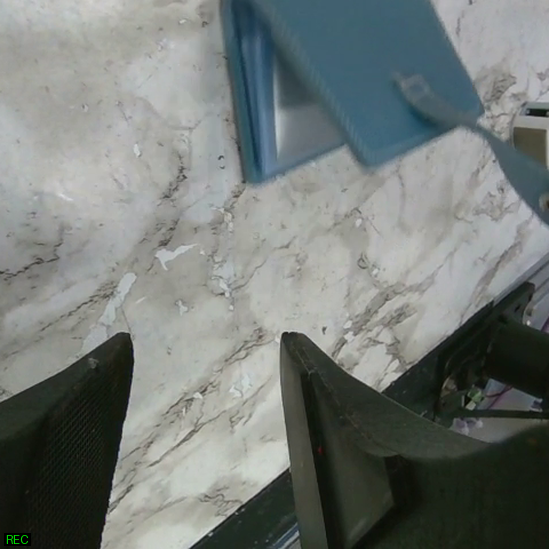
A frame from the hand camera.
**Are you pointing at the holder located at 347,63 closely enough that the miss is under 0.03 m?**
no

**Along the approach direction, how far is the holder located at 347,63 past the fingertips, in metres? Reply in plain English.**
About 0.087 m.

